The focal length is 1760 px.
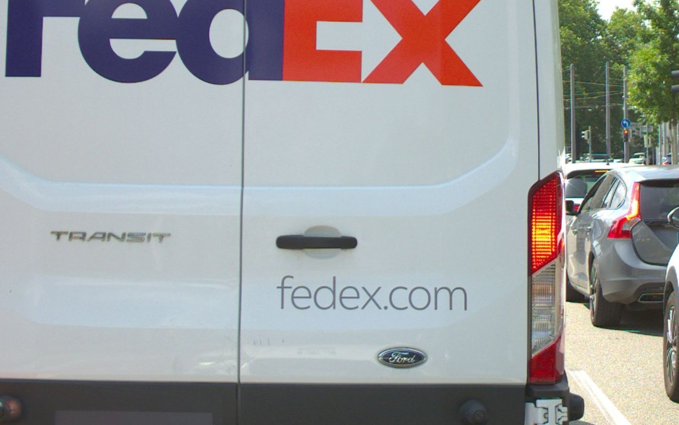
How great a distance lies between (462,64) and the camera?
5.24 meters

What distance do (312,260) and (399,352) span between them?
372 mm

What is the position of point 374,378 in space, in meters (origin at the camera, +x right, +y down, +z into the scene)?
(0.10, 0.48, 5.14)

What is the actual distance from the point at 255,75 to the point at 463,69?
2.03 feet

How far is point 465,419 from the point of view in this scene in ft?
16.8

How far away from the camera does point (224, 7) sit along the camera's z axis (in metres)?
5.20

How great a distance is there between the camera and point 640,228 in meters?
15.2

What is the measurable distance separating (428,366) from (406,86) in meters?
0.82

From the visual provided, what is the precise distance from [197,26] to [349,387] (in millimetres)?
1144

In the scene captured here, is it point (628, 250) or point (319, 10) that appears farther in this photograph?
point (628, 250)

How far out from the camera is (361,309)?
5.17 meters

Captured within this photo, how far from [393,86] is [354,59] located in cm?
14

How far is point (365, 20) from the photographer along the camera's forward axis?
17.0ft

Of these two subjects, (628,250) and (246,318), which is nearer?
(246,318)

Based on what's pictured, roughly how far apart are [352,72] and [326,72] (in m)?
0.08

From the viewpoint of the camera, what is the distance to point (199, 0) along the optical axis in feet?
17.1

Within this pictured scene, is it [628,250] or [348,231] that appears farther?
[628,250]

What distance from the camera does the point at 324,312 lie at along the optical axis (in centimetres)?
515

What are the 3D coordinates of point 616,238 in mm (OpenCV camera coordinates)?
(2409, 230, 15251)

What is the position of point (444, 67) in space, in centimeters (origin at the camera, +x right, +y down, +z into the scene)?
(31, -43, 521)

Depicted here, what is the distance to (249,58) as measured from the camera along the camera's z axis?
17.0 feet
